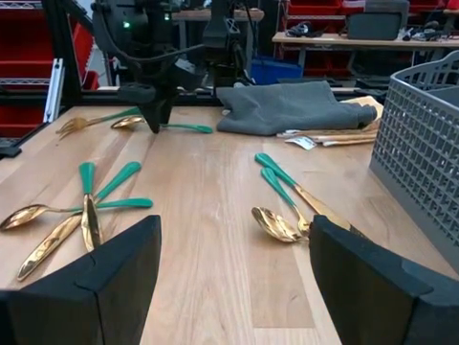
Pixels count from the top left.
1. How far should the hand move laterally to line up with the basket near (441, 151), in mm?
Right: 220 millimeters
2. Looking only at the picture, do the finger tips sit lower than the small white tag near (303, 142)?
Yes
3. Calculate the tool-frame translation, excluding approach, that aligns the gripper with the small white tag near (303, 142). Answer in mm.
Right: 154 millimeters, down: 78 millimeters
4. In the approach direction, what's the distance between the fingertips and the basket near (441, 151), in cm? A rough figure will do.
19 centimeters
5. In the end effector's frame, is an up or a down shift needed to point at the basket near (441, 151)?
Down
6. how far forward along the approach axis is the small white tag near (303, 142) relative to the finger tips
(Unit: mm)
413 millimeters
